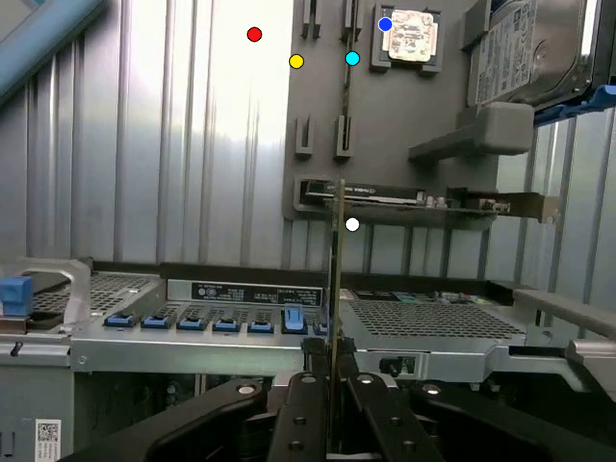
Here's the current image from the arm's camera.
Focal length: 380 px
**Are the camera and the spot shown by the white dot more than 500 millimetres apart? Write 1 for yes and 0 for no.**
0

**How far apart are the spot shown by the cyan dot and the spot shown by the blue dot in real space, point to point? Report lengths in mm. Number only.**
39

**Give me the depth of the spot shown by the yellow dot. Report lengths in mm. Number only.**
343

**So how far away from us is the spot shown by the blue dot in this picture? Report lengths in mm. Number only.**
334

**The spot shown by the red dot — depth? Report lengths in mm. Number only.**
344

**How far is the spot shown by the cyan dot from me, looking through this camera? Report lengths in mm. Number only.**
346

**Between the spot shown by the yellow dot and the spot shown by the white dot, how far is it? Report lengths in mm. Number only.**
159

